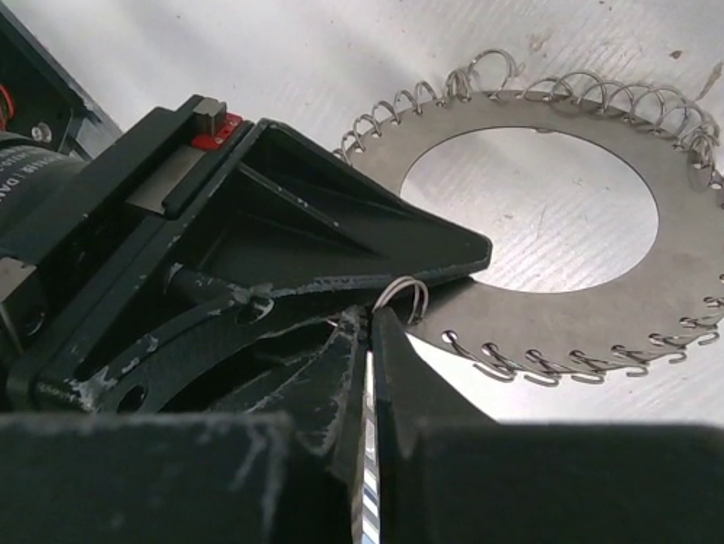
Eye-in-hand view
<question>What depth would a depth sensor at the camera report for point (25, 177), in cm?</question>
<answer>Approximately 13.5 centimetres.</answer>
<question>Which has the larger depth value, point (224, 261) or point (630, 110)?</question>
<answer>Point (630, 110).</answer>
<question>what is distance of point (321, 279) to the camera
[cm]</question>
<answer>Approximately 14.1 centimetres.</answer>
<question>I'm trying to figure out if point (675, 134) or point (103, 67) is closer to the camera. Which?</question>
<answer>Point (675, 134).</answer>
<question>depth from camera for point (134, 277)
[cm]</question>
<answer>Approximately 11.8 centimetres.</answer>
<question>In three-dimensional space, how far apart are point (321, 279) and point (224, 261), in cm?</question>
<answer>Approximately 2.6 centimetres.</answer>
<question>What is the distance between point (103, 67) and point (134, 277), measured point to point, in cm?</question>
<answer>Approximately 29.2 centimetres.</answer>
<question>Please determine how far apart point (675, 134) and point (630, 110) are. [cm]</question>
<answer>Approximately 2.0 centimetres.</answer>
